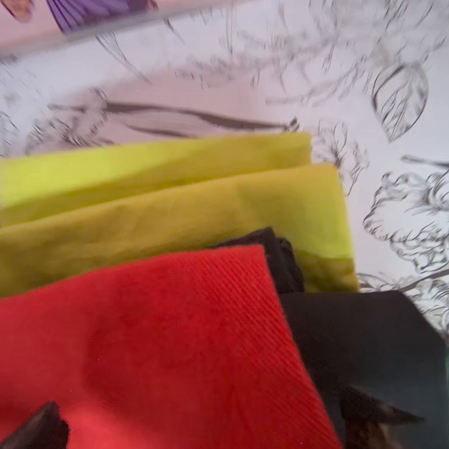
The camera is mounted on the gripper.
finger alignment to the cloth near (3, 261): 4.2 inches to the left; 0.5 inches up.
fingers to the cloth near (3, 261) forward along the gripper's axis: 3.0 inches.
